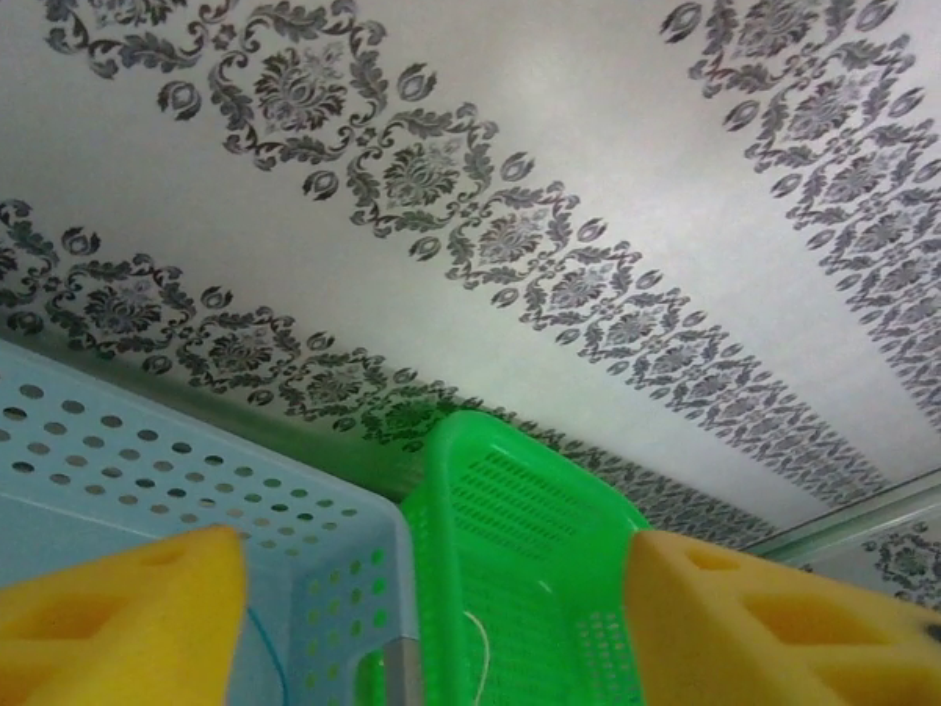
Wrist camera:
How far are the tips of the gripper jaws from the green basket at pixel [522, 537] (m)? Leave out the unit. 0.400
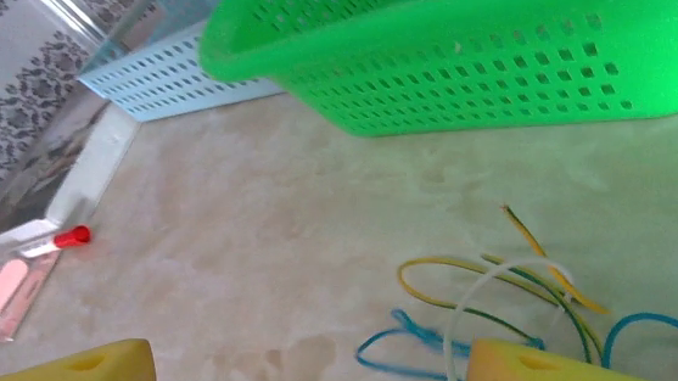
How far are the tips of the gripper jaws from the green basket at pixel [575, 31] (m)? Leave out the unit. 0.127
